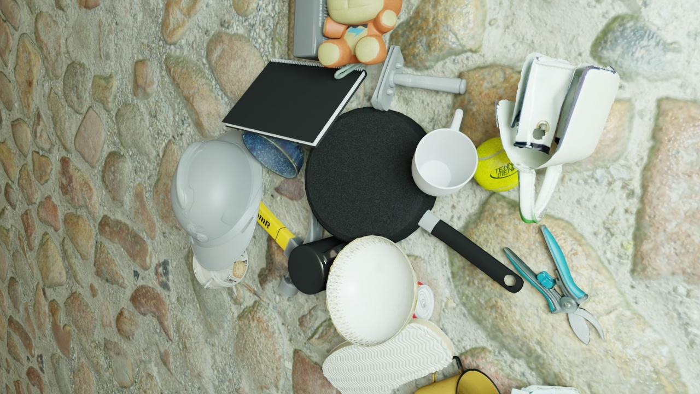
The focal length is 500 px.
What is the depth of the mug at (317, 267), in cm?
78.9
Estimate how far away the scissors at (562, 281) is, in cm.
60.5
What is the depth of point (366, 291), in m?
0.64
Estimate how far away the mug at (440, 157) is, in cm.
61.5
